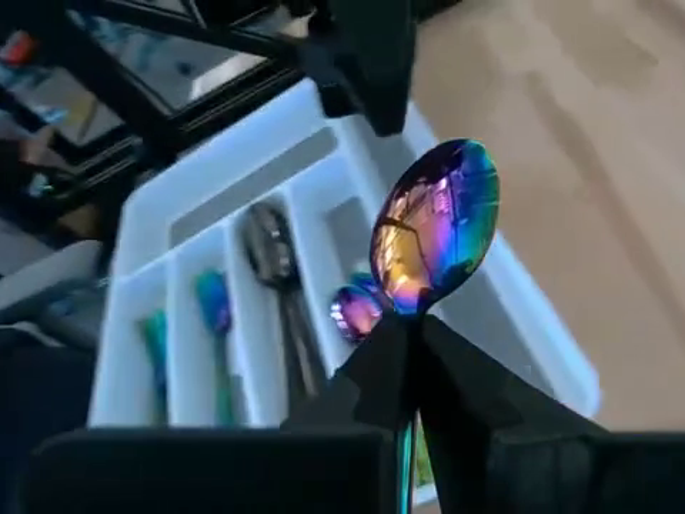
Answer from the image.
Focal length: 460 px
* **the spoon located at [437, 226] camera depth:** 99 millimeters
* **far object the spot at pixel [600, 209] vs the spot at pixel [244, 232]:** The spot at pixel [244, 232]
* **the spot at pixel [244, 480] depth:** 35 millimeters
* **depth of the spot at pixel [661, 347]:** 225 millimeters
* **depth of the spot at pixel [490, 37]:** 431 millimeters
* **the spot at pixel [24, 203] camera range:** 693 millimeters
